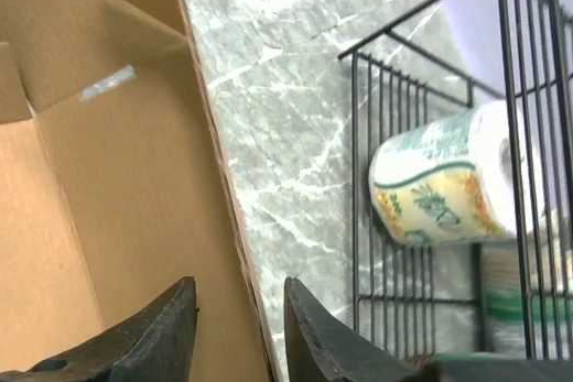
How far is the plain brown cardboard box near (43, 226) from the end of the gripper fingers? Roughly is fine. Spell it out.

eleven centimetres

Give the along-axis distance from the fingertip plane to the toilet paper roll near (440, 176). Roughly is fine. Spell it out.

fifteen centimetres

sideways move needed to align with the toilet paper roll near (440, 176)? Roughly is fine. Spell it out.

right: fourteen centimetres

